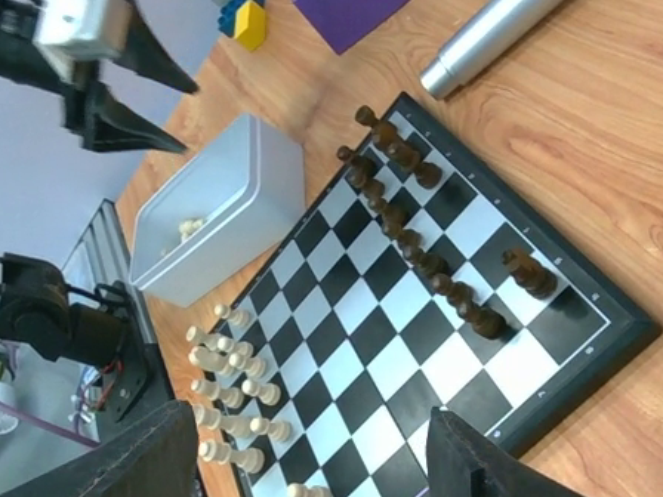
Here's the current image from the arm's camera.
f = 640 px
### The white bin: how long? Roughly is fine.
21 centimetres

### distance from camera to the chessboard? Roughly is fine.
42 centimetres

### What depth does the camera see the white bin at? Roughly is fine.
62 centimetres

